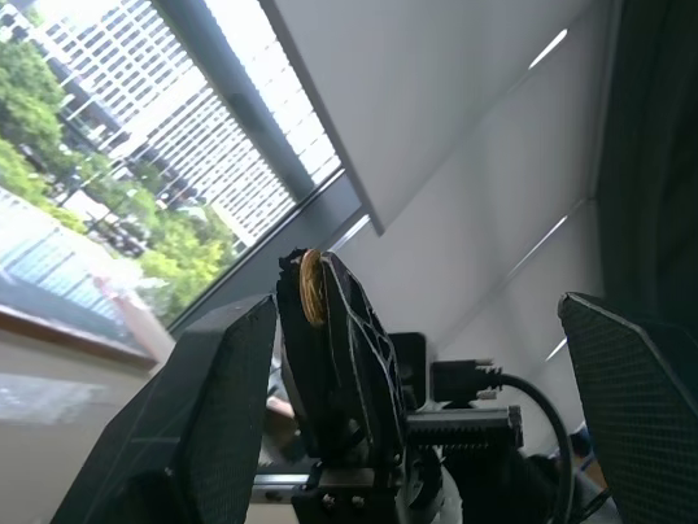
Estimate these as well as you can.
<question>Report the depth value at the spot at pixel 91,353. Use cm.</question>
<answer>53.1 centimetres</answer>
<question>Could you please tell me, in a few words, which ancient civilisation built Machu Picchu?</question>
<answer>The Inca civilisation</answer>
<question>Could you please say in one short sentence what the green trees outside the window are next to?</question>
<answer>The green trees are next to a large pale building with many windows.</answer>
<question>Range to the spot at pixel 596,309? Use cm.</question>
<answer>8.6 centimetres</answer>
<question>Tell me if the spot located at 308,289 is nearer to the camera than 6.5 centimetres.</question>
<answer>nope</answer>
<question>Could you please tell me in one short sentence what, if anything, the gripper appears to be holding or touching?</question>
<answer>The gripper does not appear to be holding any object between its black fingers.</answer>
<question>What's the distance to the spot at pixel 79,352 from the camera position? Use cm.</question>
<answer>50.9 centimetres</answer>
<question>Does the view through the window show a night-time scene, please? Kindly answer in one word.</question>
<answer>No</answer>
